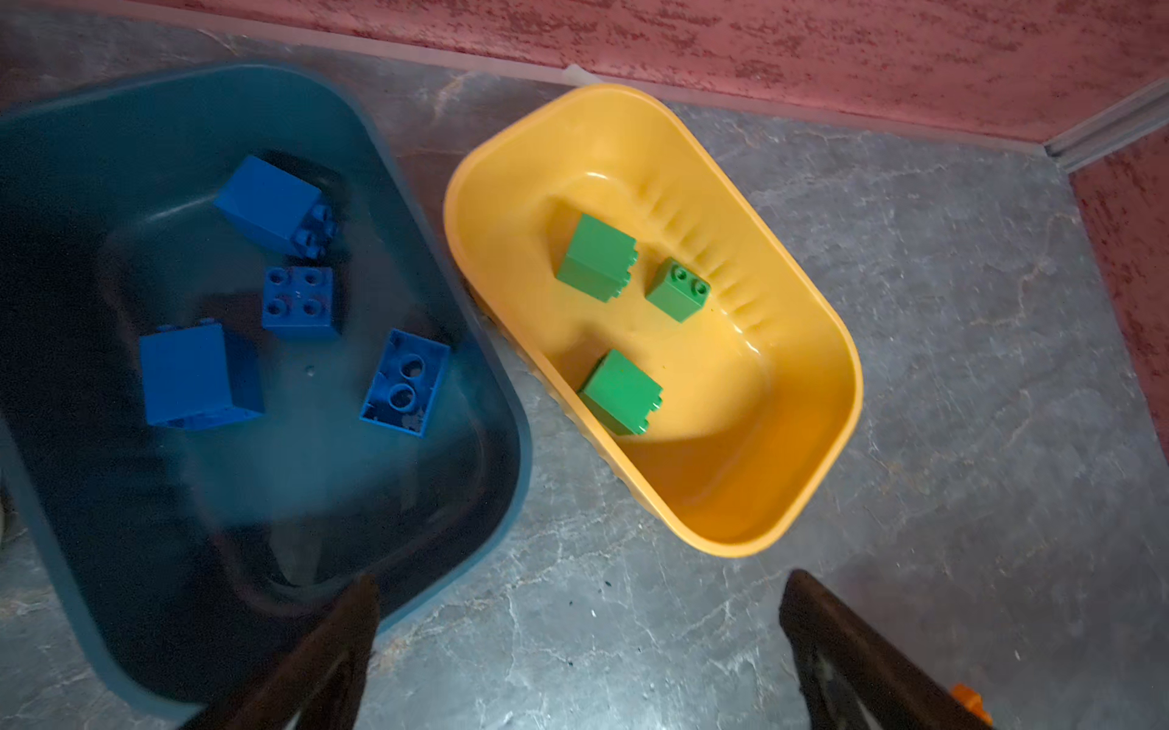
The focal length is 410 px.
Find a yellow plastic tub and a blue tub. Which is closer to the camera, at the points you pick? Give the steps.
Yellow plastic tub: at (757, 368), depth ≈ 30.2 cm
Blue tub: at (201, 538), depth ≈ 19.4 cm
Depths: 19.4 < 30.2
Answer: blue tub
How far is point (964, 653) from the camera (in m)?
0.302
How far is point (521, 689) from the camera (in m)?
0.224
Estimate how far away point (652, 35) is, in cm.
32.3
